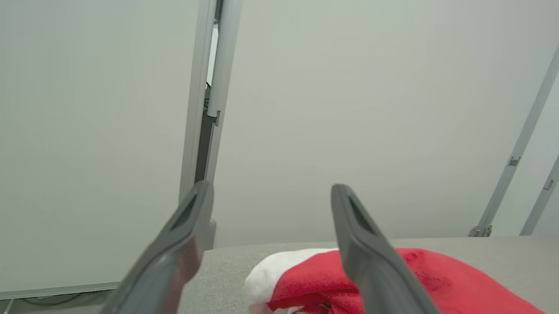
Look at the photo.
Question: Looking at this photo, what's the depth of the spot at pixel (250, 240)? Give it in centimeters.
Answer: 77.9 cm

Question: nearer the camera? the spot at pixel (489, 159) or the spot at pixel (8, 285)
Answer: the spot at pixel (8, 285)

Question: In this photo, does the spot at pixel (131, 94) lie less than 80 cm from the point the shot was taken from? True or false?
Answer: true

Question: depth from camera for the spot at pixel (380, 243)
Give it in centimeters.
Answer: 8.0 cm

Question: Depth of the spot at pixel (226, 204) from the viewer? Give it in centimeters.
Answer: 71.7 cm

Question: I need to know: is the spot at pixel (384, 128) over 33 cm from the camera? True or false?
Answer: true

